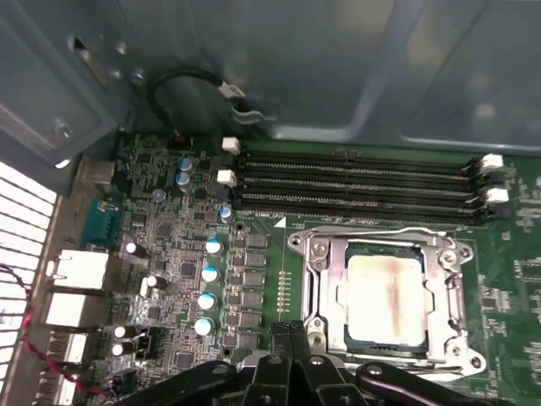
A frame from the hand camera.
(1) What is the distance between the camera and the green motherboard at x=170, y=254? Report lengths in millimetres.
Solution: 187 mm.
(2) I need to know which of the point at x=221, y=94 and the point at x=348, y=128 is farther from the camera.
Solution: The point at x=348, y=128 sits farther back.
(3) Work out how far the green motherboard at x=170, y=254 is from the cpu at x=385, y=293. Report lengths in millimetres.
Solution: They're about 117 mm apart.
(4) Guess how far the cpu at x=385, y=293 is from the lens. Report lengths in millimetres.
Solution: Looks like 171 mm.
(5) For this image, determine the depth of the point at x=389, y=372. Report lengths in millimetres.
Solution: The depth is 105 mm.
